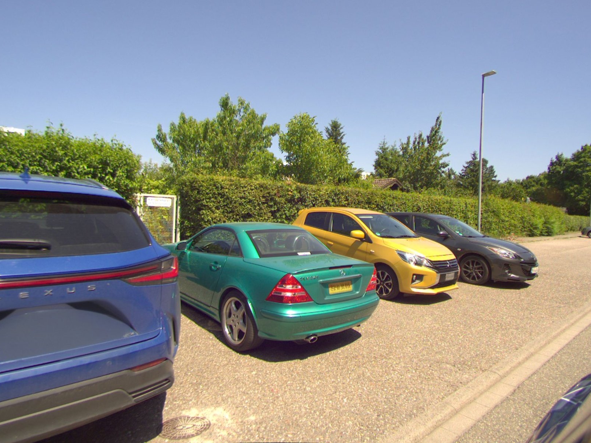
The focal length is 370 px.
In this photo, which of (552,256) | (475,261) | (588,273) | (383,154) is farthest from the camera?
(383,154)

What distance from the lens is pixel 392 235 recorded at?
22.3 feet

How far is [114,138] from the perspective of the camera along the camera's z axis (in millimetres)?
7472

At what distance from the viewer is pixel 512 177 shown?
31821 mm

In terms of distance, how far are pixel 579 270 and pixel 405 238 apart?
304 inches

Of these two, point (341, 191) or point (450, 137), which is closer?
point (341, 191)

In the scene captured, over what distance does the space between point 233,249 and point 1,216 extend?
2.57 m

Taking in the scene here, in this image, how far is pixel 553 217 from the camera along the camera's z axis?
30.8m

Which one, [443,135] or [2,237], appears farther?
[443,135]

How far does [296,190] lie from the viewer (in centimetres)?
1143

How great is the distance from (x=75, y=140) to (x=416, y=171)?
17.8 m

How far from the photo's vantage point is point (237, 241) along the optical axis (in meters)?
4.31

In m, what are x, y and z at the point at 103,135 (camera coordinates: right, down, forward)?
(-3.79, -1.63, 7.06)

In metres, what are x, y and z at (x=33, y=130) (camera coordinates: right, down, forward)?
(-4.93, -1.64, 6.64)

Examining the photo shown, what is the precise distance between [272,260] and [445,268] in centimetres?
354

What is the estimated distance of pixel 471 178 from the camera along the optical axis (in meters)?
62.6

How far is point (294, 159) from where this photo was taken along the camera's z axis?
13.5m

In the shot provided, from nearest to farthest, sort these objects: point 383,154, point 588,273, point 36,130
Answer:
1. point 36,130
2. point 588,273
3. point 383,154

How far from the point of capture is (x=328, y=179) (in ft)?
45.5

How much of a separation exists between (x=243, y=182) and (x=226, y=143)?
5.05 feet

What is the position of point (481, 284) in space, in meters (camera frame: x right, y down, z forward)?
(3.98, 1.31, 8.10)

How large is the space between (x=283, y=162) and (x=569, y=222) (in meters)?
37.9

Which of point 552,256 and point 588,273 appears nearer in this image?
point 588,273
